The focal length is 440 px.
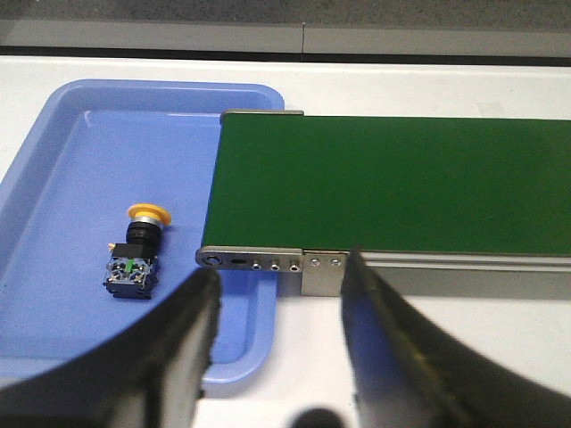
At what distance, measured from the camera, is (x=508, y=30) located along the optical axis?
1.762ft

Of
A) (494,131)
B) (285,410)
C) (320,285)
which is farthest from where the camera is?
(494,131)

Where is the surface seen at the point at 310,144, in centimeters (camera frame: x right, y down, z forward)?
(2.2, -4.4, 39.3)

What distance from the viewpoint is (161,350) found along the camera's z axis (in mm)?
77

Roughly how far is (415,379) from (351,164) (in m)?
0.312

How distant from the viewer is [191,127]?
504 mm

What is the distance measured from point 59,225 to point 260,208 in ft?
0.685

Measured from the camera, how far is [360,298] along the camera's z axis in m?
0.103

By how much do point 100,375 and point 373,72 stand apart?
0.557 m

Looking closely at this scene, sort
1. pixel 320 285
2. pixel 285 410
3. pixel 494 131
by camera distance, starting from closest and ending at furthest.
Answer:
pixel 285 410, pixel 320 285, pixel 494 131

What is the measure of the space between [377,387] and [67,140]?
48.6 cm

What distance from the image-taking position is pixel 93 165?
46.9 centimetres

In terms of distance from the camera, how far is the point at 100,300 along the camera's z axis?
0.371 metres

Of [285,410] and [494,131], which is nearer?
[285,410]

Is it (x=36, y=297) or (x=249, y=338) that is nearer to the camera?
(x=249, y=338)

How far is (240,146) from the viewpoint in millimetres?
392

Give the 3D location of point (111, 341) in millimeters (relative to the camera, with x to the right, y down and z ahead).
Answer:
(-32, 27, 80)

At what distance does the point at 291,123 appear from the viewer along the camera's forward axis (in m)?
0.411

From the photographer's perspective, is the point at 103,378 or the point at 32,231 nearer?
the point at 103,378

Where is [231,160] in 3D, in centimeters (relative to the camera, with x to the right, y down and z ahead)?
(-4.8, -3.0, 38.2)

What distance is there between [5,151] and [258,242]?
0.334 meters

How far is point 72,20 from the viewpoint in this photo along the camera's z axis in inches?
21.70

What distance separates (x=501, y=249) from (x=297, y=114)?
21.1cm
